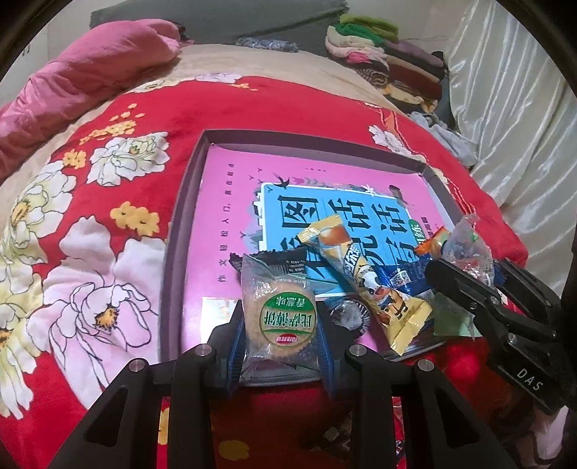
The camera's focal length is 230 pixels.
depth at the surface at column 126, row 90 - 423 mm
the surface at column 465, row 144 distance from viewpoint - 1007 mm
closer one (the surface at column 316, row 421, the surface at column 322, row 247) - the surface at column 316, row 421
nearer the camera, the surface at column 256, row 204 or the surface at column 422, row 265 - the surface at column 422, row 265
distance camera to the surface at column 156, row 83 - 373 mm
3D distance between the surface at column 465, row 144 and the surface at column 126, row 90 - 1666 mm
